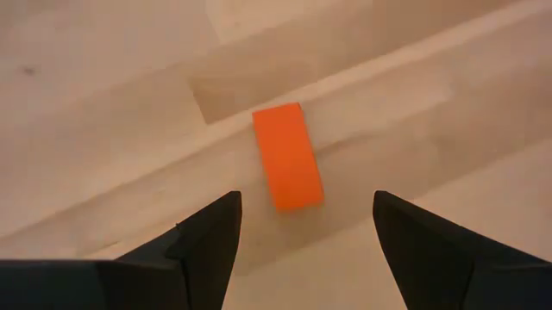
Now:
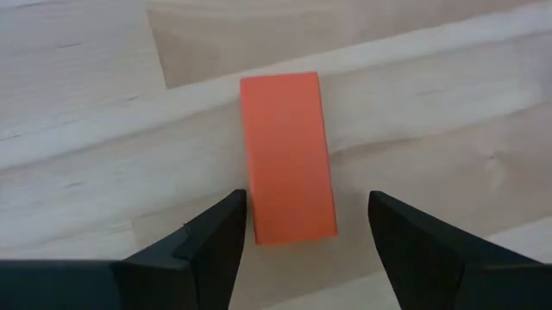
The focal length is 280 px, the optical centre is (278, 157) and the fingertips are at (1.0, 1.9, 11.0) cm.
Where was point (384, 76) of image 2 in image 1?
[345, 95]
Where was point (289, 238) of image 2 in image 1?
[294, 207]
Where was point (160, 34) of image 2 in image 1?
[199, 92]
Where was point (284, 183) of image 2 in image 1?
[287, 174]
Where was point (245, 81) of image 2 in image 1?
[255, 113]
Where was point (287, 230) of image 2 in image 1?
[292, 202]
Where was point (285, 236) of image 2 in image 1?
[292, 206]
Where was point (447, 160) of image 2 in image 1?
[396, 145]
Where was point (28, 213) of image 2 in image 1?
[133, 214]
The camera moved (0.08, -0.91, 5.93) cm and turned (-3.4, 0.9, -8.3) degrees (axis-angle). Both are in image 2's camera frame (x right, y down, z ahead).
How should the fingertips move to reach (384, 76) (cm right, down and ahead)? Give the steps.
In image 1: (345, 95)
Lens distortion: small
With the camera's turn undone = (345, 95) rotated by (3.4, -0.9, 8.3) degrees = (351, 88)
Disparity in x = 351 - 384 = -33 px
Pixels from centre = 351 - 278 = 73 px
Depth = (focal length * move right - pixels from centre * move ahead) / disparity = (280 * 0.08 - 73 * 5.93) / (-33) = (22.4 - 432.89) / (-33) = -410.49 / (-33) = 12.4 cm
Right of the camera = (x - centre x) * depth / focal length = (384 - 278) * 12.4 / 280 = 4.7 cm
Down from the camera = (y - centre y) * depth / focal length = (76 - 157) * 12.4 / 280 = -3.6 cm
Offset = (right, down, depth) - fingertips = (4.7, -3.6, 12.4) - (1.0, 1.9, 11.0) = (3.7, -5.5, 1.4) cm
Between the fingers? no
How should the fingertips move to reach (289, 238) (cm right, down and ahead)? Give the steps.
In image 1: (294, 207)
Lens distortion: small
With the camera's turn undone = (294, 207) rotated by (3.4, -0.9, 8.3) degrees = (283, 191)
Disparity in y = 191 - 238 = -47 px
Pixels from centre = 191 - 157 = 34 px
Depth = (focal length * move down - pixels from centre * move ahead) / disparity = (280 * (-0.91) - 34 * 5.93) / (-47) = (-254.8 - 201.62) / (-47) = -456.42 / (-47) = 9.7 cm
Right of the camera = (x - centre x) * depth / focal length = (289 - 278) * 9.7 / 280 = 0.4 cm
Down from the camera = (y - centre y) * depth / focal length = (238 - 157) * 9.7 / 280 = 2.8 cm
Offset = (right, down, depth) - fingertips = (0.4, 2.8, 9.7) - (1.0, 1.9, 11.0) = (-0.6, 0.9, -1.3) cm
Between the fingers? yes
